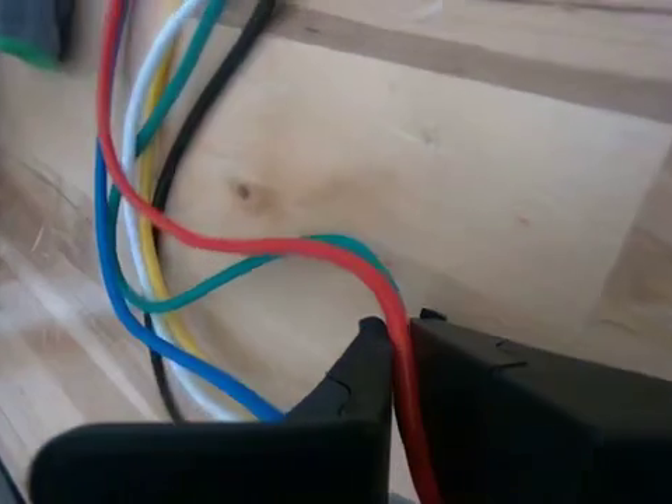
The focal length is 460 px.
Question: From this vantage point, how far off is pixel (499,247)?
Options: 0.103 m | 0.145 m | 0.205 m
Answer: 0.103 m

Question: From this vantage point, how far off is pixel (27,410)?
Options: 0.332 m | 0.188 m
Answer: 0.332 m

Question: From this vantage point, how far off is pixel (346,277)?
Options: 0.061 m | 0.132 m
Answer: 0.132 m

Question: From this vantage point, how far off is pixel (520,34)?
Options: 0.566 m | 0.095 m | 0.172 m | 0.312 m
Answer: 0.095 m

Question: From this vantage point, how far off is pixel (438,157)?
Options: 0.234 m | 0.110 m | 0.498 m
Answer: 0.110 m

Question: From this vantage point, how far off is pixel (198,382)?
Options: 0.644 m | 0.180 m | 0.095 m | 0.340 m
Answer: 0.180 m

